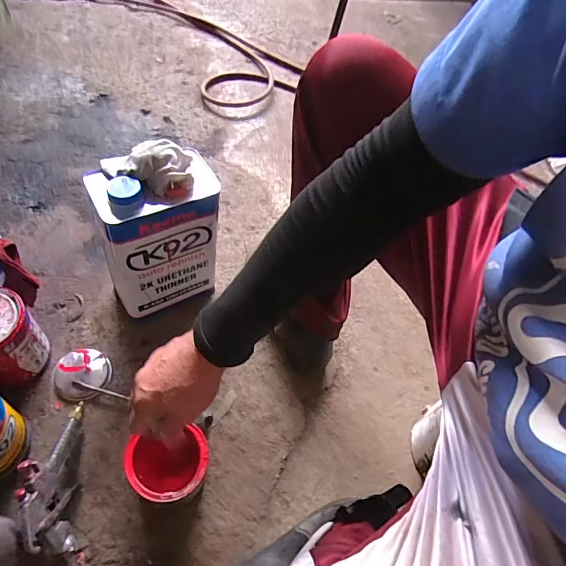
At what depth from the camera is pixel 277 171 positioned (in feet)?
3.36

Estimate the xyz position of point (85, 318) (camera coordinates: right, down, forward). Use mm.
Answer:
(-345, 62, 694)

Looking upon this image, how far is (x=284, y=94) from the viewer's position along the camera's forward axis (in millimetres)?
1205

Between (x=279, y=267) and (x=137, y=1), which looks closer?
(x=279, y=267)

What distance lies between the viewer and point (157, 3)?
4.709 feet

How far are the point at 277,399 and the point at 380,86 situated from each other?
46.7cm

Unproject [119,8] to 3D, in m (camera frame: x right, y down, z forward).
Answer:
(-0.550, -0.911, 1.383)

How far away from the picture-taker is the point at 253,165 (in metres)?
1.02

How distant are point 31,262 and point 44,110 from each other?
49.2 cm

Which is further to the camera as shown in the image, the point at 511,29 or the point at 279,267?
the point at 279,267

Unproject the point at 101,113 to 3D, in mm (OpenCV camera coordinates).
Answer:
(-466, -431, 1044)

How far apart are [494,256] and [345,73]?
0.24m

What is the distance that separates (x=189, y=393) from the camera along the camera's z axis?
0.38 meters

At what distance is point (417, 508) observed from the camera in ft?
0.98

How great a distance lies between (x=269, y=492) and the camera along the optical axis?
0.60 meters

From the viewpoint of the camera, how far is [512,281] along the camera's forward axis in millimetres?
308

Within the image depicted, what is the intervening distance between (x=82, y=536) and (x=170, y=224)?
1.423 ft

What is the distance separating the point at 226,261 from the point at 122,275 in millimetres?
269

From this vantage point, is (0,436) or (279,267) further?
(0,436)

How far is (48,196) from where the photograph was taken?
0.85m

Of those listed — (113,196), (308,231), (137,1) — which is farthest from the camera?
(137,1)

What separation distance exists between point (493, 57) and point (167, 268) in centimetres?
50.5

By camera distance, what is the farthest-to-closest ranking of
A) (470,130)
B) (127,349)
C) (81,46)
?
(81,46)
(127,349)
(470,130)
